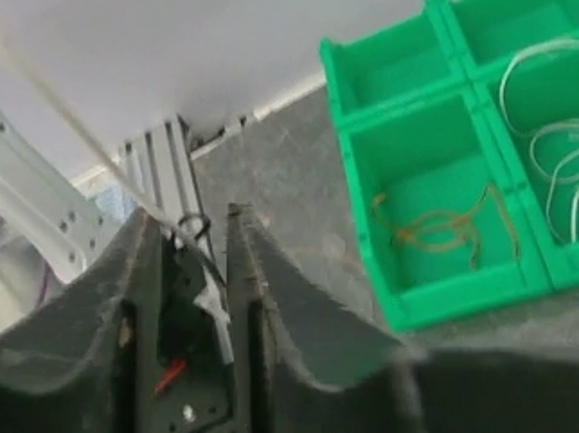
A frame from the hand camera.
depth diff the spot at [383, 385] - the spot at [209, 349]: -0.609m
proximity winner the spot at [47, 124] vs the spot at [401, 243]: the spot at [401, 243]
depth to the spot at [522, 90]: 0.609m
